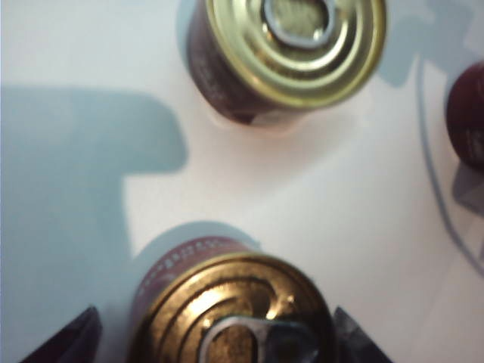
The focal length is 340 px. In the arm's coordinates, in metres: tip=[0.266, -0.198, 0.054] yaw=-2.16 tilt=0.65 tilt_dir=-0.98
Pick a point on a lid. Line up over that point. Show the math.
Lid: at (234, 318)
Going straight down, the gripper lands at: (214, 319)
Offset right in the picture ≈ 0.004 m
Offset up in the picture ≈ 0.004 m
Picture right, in the arm's axes = (cos(yaw), sin(yaw)) = (cos(-2.16), sin(-2.16)) = (-0.556, -0.831)
Picture up, in the arm's axes = (-sin(yaw), cos(yaw)) = (0.831, -0.556)
Move = offset right × picture right + offset up × picture up = 0.004 × (-0.556, -0.831) + 0.004 × (0.831, -0.556) = (0.001, -0.006) m
Target = tip + move = (0.266, -0.198) + (0.001, -0.006) = (0.267, -0.204) m
Distance to move = √(0.001² + (-0.006)²) = 0.006 m
Lined up to begin with (within 0.02 m)? 0.006 < 0.02, so yes
